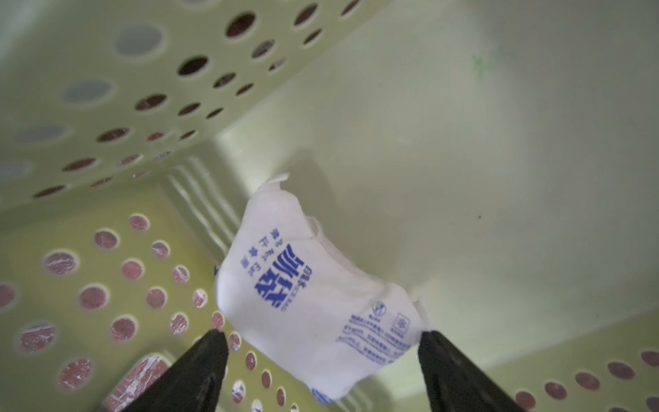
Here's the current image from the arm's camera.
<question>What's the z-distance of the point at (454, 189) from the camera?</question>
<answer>11.0 centimetres or so.</answer>
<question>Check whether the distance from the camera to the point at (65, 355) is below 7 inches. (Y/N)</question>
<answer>Y.</answer>
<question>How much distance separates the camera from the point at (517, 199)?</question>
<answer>Depth: 11.0 centimetres.</answer>
